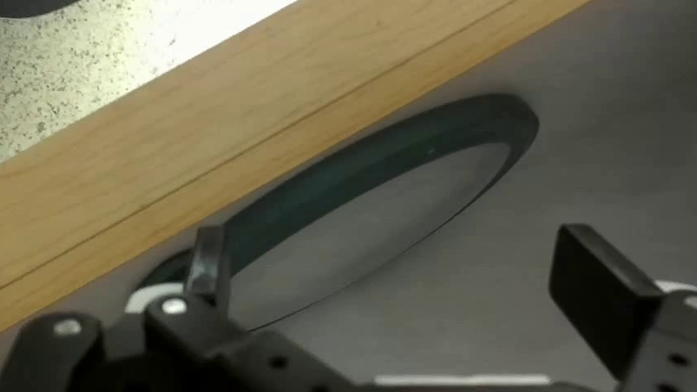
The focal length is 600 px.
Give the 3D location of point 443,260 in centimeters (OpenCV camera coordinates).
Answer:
(7.6, 5.3, 50.0)

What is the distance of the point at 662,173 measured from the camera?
51.4 centimetres

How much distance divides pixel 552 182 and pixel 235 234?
13.24 inches

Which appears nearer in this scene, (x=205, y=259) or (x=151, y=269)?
(x=205, y=259)

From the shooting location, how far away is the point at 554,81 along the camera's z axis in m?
0.327

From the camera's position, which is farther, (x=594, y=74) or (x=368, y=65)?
(x=594, y=74)

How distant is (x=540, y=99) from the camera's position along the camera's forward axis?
34.7cm

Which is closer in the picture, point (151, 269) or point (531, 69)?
point (151, 269)

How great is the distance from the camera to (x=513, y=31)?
24.9 centimetres

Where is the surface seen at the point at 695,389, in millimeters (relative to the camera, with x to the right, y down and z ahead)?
(48, 27, 90)

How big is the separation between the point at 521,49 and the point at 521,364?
0.296 m

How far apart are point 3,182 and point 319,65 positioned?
0.140 m

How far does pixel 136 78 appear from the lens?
0.557m

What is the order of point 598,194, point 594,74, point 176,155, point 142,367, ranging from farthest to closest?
1. point 598,194
2. point 594,74
3. point 176,155
4. point 142,367

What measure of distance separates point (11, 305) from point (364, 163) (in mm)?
152

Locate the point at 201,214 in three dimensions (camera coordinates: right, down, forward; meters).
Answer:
(-0.058, 0.007, 0.231)

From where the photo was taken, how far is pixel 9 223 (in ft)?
0.756

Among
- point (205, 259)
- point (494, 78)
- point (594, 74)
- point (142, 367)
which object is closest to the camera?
point (142, 367)

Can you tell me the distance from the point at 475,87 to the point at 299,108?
81 mm

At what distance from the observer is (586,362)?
0.475m

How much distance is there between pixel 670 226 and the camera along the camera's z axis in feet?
1.652

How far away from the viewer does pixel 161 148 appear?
23.9 cm

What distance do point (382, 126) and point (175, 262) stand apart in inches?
4.06
